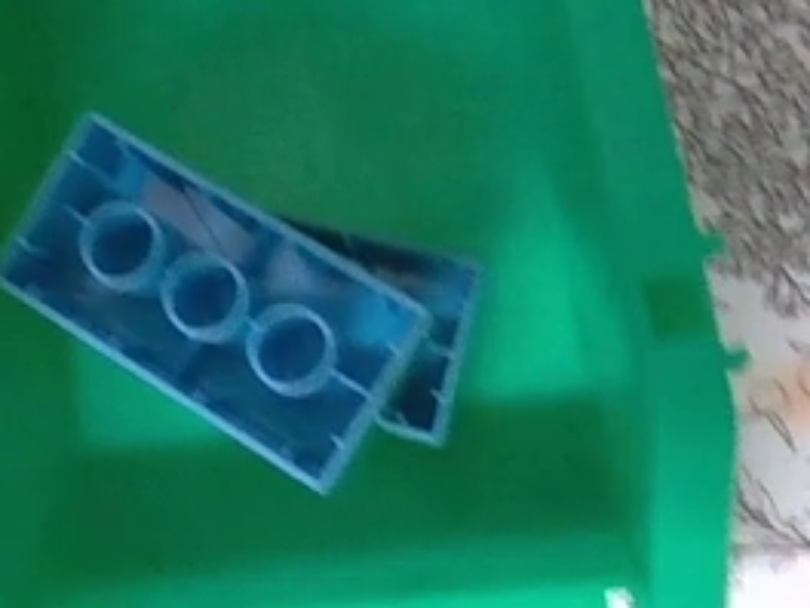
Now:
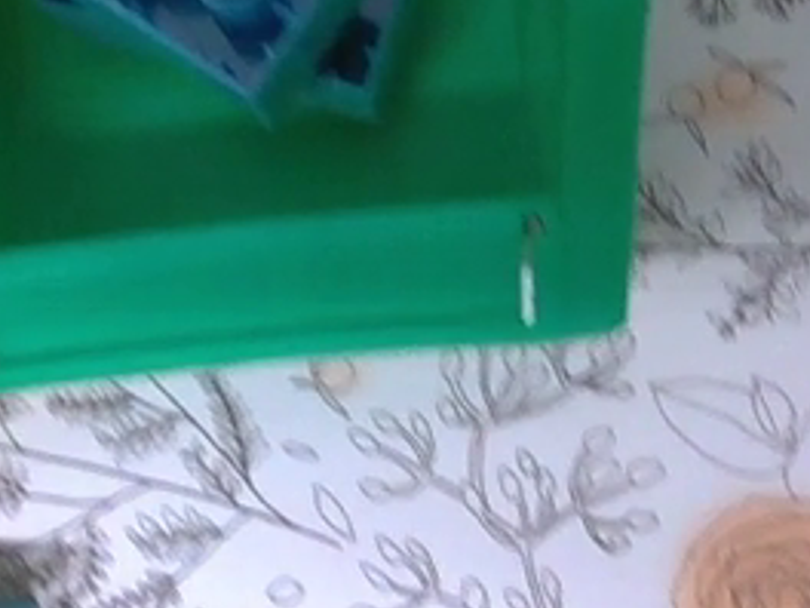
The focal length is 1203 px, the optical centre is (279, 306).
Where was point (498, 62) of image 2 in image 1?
[573, 363]
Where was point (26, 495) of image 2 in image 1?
out of view
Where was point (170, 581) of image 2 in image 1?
out of view
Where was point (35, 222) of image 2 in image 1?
[113, 538]
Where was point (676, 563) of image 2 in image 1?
out of view
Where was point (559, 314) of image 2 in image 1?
out of view
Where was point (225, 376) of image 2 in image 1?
out of view
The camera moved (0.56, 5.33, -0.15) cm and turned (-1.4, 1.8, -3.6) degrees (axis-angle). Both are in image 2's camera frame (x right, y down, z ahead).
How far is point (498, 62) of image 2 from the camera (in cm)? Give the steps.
In image 1: (573, 363)
Lens distortion: small
Corrected for the turn = (573, 363) rotated by (1.4, -1.8, 3.6) degrees = (530, 350)
Parallax in y = 350 - 62 = 288 px
Pixels from centre = 350 - 306 = 44 px
Depth = (focal length × move down - pixels from centre × move ahead) / parallax = (1203 × 5.33 - 44 × (-0.15)) / 288 = (6411.99 - (-6.6)) / 288 = 6418.59 / 288 = 22.3 cm
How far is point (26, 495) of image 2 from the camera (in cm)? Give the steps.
In image 1: out of view, so can't triangulate
Estimated depth ≈ 23.5 cm
